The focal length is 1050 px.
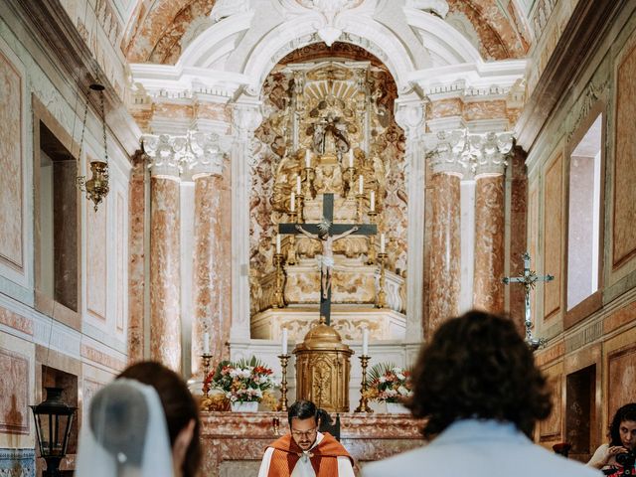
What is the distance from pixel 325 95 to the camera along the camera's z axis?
52.9 feet

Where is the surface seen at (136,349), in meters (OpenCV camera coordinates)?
(-2.38, 1.45, 13.77)

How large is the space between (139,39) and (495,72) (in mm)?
4776

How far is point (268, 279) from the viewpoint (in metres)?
15.2

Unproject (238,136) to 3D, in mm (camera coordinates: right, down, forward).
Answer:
(-1090, -1406, 14484)

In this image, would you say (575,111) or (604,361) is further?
(575,111)

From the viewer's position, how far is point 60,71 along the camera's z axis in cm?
1060

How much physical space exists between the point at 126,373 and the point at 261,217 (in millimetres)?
13125

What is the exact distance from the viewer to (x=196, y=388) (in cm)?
1340

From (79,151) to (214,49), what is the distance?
336cm

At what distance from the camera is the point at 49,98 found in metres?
10.3

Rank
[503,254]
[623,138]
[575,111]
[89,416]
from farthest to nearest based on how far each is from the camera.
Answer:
1. [503,254]
2. [575,111]
3. [623,138]
4. [89,416]

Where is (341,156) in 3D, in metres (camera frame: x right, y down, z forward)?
(0.35, -1.24, 15.83)

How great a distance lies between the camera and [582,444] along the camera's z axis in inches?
428

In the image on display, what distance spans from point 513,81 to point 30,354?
7.35m

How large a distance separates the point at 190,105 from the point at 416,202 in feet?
10.9

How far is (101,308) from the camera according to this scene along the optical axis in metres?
12.4

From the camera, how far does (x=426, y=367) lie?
2414 mm

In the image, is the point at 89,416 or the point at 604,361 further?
the point at 604,361

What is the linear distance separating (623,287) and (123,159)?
726 centimetres

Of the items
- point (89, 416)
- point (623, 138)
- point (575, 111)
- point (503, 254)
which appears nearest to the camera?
point (89, 416)

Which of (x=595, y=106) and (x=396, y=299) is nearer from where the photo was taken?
(x=595, y=106)

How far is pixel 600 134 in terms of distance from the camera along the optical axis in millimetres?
10055
